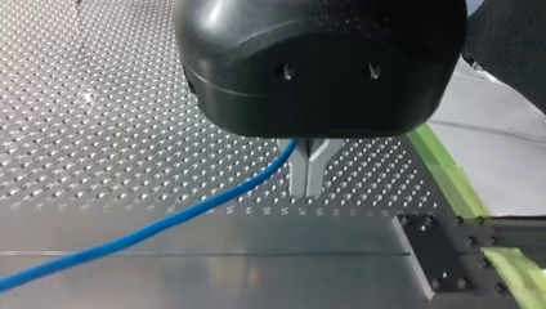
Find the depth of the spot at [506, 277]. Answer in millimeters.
Its depth is about 409 millimeters.
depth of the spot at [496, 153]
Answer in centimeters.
60.3 centimeters or so.
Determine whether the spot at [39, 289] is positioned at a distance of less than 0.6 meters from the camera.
Yes.
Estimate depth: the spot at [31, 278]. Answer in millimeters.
Approximately 311 millimeters.
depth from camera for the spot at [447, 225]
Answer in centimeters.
Maybe 45.5 centimeters.
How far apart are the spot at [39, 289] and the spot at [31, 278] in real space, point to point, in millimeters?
About 10 millimeters apart.
